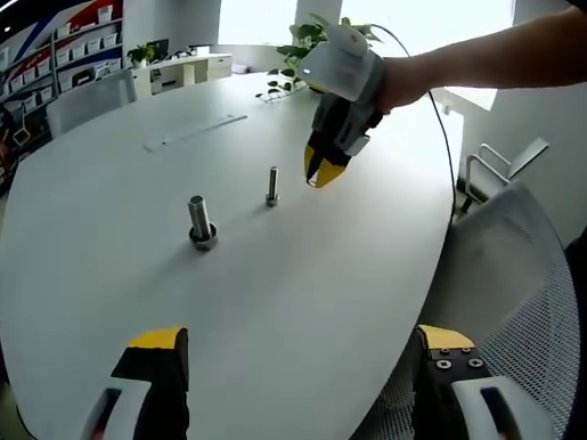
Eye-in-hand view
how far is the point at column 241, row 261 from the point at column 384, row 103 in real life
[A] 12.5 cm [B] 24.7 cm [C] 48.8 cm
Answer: [B] 24.7 cm
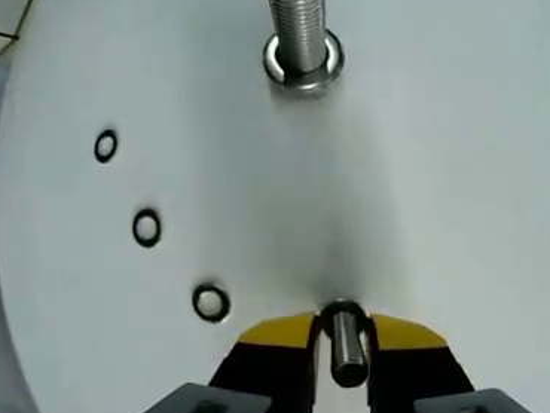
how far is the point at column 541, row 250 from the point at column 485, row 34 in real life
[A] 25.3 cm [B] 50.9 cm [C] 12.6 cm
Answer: [C] 12.6 cm
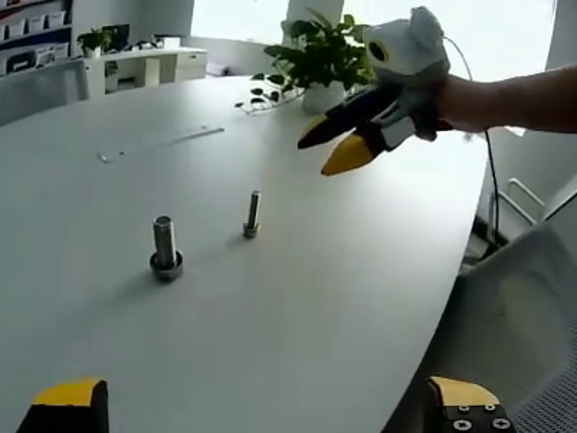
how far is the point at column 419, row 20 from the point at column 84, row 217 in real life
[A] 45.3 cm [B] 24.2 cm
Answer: [A] 45.3 cm
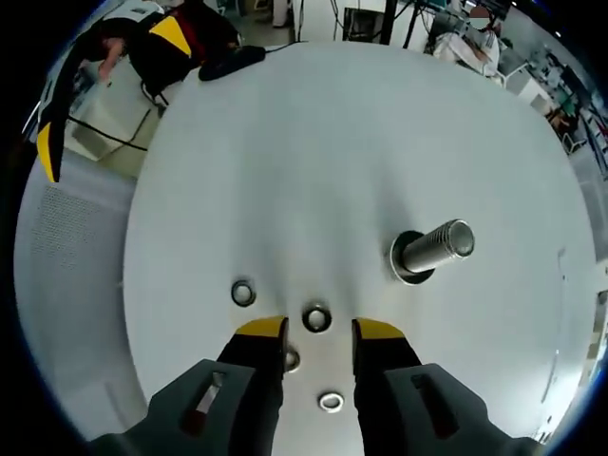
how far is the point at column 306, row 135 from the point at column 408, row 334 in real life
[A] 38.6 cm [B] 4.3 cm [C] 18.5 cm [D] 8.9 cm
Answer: [C] 18.5 cm
